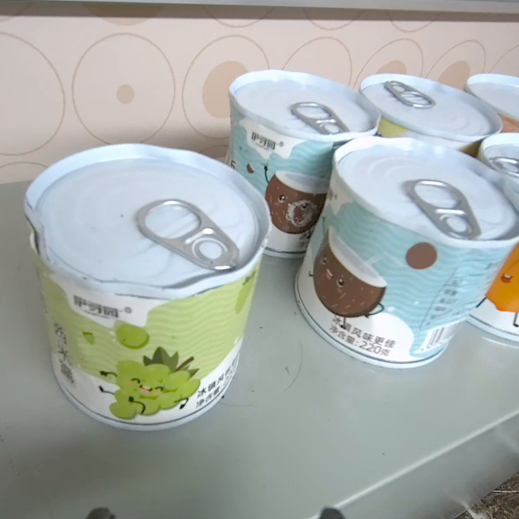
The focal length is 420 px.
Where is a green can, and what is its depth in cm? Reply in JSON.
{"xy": [145, 290], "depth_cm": 10.6}
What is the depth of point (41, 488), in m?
0.13
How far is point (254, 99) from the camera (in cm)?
19.8
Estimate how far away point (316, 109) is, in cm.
20.3
